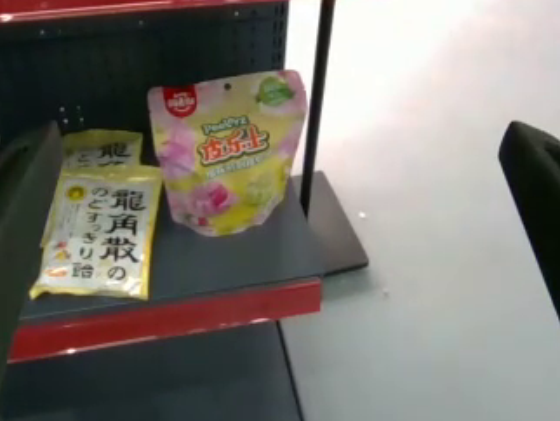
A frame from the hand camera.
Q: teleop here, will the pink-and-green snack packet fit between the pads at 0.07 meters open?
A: No
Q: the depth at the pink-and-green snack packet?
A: 0.647 meters
